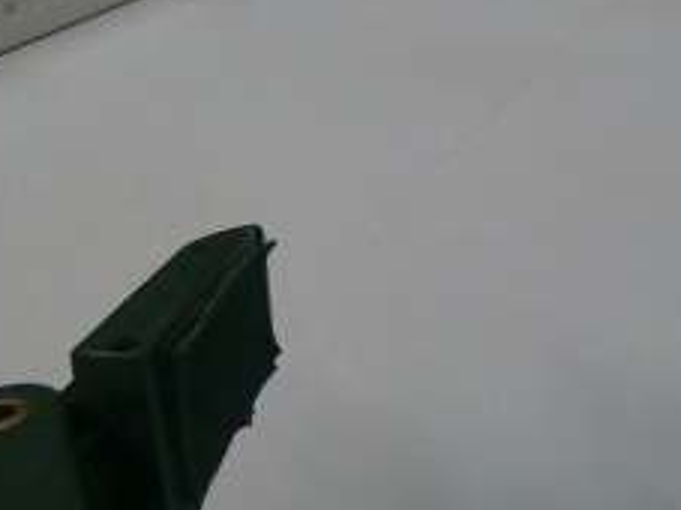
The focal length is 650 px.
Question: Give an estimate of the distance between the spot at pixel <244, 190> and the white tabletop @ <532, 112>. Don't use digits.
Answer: One hundred twenty-eight millimetres.

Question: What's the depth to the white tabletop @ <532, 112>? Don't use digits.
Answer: Two hundred seventy-nine millimetres.

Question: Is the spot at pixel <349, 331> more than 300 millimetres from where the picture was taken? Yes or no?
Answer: No.

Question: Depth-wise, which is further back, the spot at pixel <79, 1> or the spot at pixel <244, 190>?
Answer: The spot at pixel <79, 1>.

